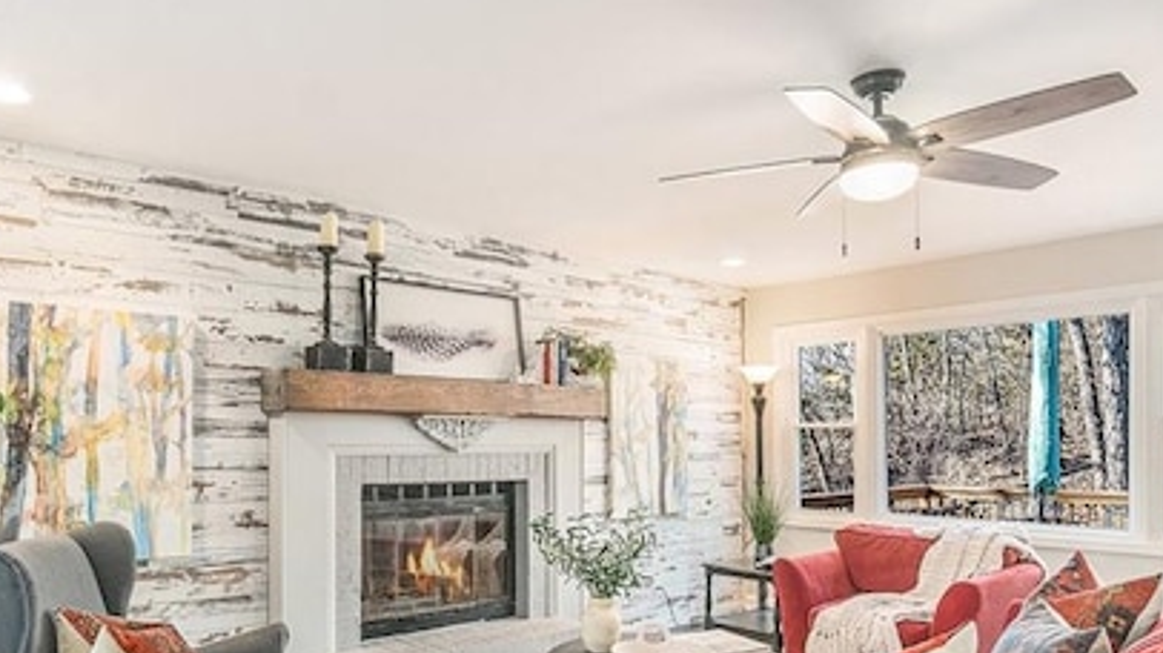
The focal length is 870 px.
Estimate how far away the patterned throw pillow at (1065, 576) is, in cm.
308.8
